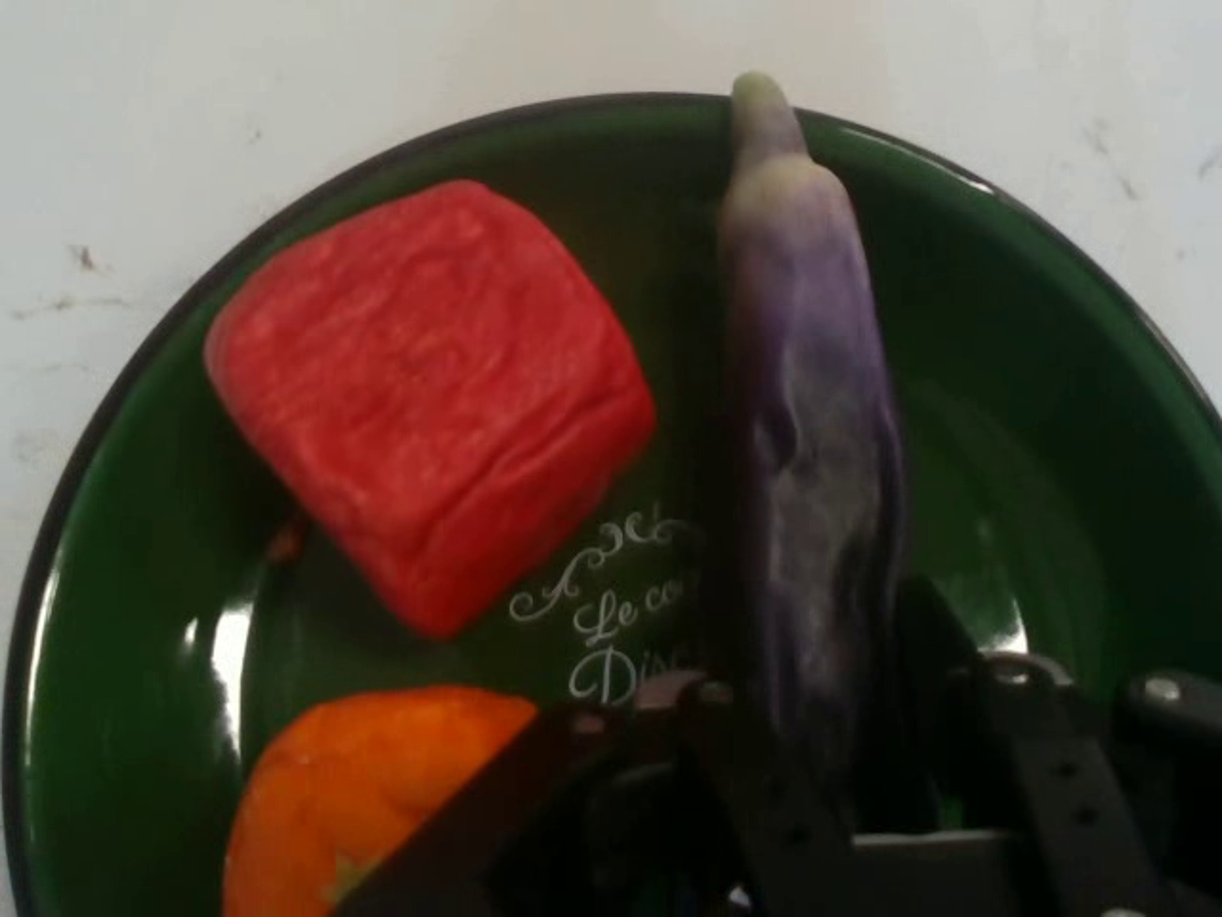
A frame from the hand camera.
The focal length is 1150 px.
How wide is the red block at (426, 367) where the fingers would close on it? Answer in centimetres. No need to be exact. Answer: around 6 centimetres
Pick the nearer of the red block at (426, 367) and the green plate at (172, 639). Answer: the red block
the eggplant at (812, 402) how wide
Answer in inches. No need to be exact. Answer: around 1 inch
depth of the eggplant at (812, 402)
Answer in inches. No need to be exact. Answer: around 7 inches
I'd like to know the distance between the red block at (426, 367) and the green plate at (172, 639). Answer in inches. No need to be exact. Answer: around 3 inches
